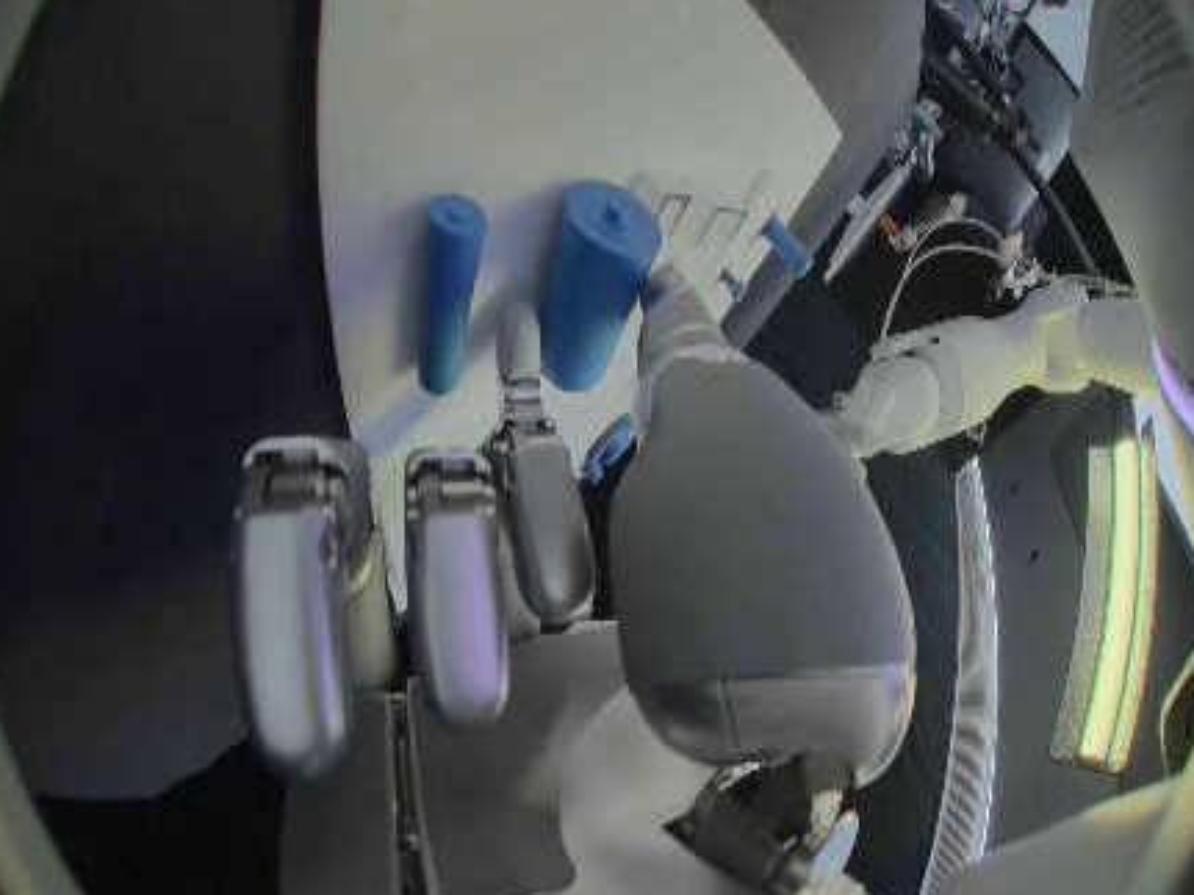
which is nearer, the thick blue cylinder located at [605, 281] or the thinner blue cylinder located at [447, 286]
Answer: thinner blue cylinder
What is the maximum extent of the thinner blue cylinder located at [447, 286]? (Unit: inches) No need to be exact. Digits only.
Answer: 2
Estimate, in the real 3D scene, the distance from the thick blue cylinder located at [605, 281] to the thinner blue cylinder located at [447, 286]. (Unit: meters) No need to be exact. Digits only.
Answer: 0.05
